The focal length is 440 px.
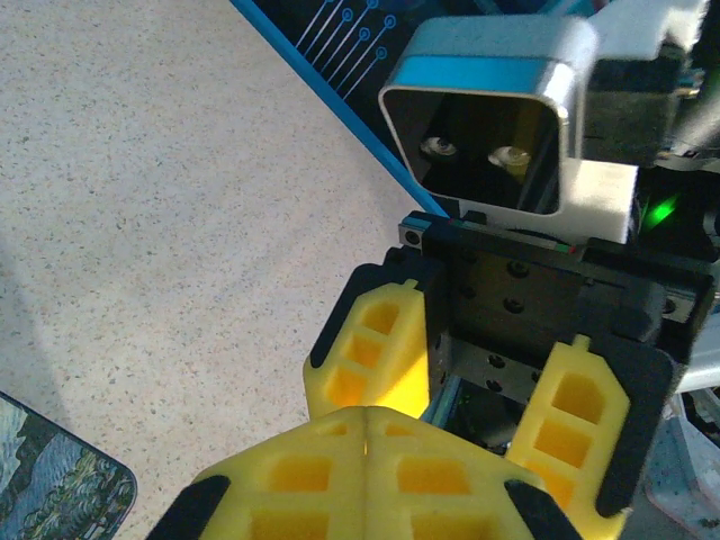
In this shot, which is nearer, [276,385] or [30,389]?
[30,389]

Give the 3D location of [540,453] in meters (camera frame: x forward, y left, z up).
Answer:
(0.099, -0.041, -0.042)

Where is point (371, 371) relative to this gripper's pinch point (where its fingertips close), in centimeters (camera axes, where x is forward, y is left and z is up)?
(3.2, -0.2, 0.5)

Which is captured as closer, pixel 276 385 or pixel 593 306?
pixel 593 306

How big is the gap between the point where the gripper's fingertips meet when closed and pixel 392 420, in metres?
0.014

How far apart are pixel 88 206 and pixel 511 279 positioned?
0.344m

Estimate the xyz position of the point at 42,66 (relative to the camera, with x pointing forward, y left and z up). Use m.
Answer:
(0.386, 0.283, 0.180)

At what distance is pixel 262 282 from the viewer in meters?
0.420

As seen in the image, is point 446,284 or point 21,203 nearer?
point 446,284

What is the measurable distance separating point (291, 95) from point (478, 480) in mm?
624

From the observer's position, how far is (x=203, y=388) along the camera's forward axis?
13.17 inches

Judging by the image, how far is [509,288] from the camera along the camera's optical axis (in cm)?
13.8

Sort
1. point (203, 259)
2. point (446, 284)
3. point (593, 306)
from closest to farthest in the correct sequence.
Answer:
point (593, 306)
point (446, 284)
point (203, 259)

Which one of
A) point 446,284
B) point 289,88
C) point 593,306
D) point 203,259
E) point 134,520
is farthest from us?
point 289,88

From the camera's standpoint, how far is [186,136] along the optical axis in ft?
1.479

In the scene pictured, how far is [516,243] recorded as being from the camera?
0.136 metres

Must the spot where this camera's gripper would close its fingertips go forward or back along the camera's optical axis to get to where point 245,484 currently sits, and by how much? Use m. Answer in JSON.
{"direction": "back", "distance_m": 0.032}

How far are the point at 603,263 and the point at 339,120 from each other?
579 mm

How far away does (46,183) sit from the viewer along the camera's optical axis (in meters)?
0.337

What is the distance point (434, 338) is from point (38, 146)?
14.42 inches

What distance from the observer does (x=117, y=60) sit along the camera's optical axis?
0.444 meters

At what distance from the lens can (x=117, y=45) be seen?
45.5 centimetres

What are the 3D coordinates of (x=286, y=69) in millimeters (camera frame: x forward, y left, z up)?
(637, 108, 293)

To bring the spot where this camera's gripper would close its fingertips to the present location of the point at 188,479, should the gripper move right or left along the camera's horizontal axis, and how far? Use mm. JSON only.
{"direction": "left", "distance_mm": 119}

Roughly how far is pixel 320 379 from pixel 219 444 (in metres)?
0.237

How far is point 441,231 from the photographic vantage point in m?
0.147
